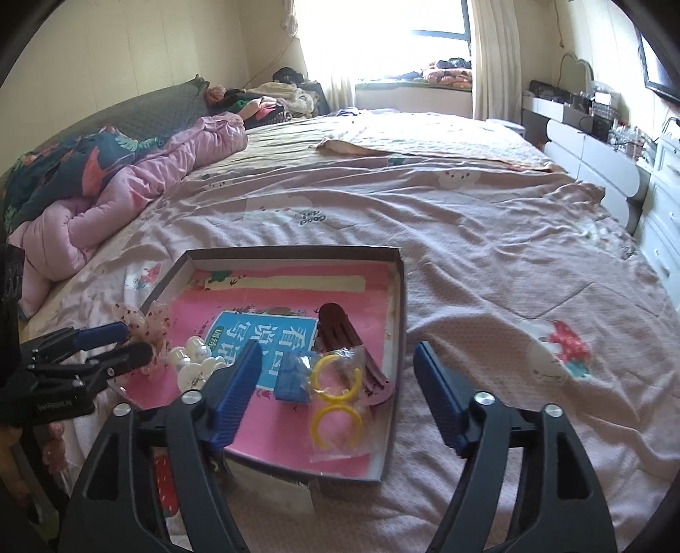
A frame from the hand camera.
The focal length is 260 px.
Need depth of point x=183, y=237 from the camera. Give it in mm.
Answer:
448 millimeters
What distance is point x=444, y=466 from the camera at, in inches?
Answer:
5.4 inches
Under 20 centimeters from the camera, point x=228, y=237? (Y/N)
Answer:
N
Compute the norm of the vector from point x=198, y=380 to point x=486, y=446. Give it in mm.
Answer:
210 millimeters
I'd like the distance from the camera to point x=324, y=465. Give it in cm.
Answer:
15.7 centimeters
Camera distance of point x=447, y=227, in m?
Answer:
0.353 meters
